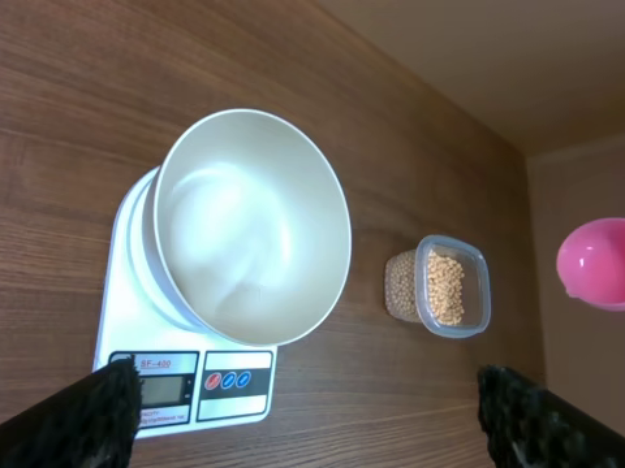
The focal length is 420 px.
After applying np.flipud to the image, which would appear higher, the display at pixel (160,388) or the pink scoop at pixel (612,259)? Format: JSON

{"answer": "the display"}

Suppose the image is rotated so its right edge becomes the top edge. Would the pink scoop at pixel (612,259) be below or above the display at pixel (160,388)? Format: JSON

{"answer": "above"}

If the pink scoop at pixel (612,259) slid steadily leftward across the picture while the display at pixel (160,388) stayed put, would their side-to-side gap shrink at first? Format: JSON

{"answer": "yes"}

